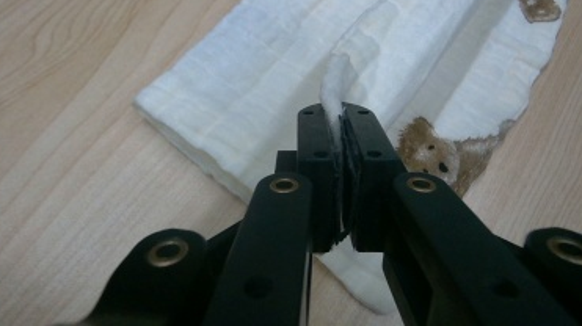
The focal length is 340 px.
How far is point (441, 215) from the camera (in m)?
0.065
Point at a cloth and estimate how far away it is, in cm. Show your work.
Pixel: (276, 52)
Endpoints: (140, 110), (519, 9)
Size in pixels = √((519 − 140)² + (110 − 9)²) = 392 px
True size ≈ 21.6 cm
Distance = focal length × true size / size in pixels = 340 × 21.6 / 392 = 18.7 cm
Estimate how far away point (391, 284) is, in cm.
7.7
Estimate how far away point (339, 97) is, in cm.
12.8
